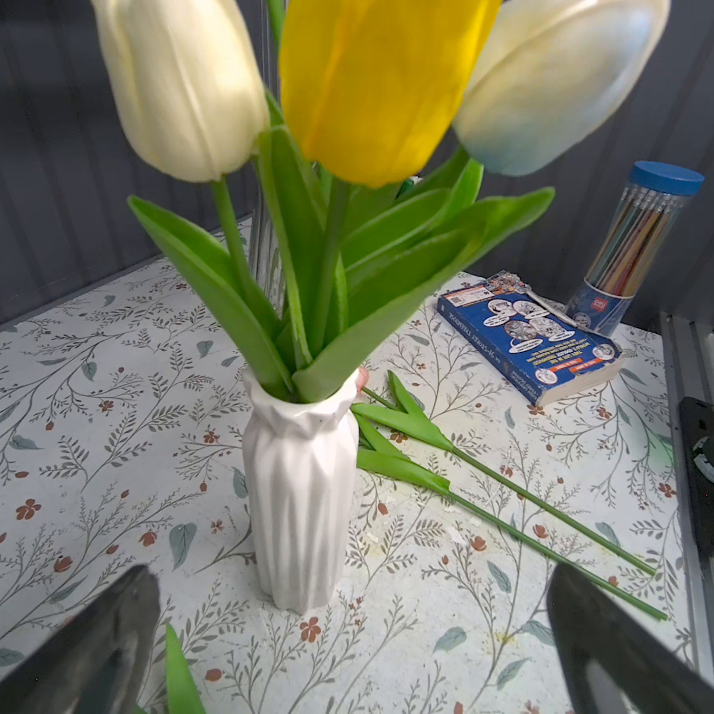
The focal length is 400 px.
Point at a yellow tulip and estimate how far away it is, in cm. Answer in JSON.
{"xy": [378, 60], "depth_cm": 6.1}
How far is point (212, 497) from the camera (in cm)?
33.0
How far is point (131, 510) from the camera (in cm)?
31.6
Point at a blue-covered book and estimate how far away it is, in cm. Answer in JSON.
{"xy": [553, 358], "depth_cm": 46.4}
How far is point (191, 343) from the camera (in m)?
0.472
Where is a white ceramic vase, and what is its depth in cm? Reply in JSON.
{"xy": [298, 442], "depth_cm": 17.7}
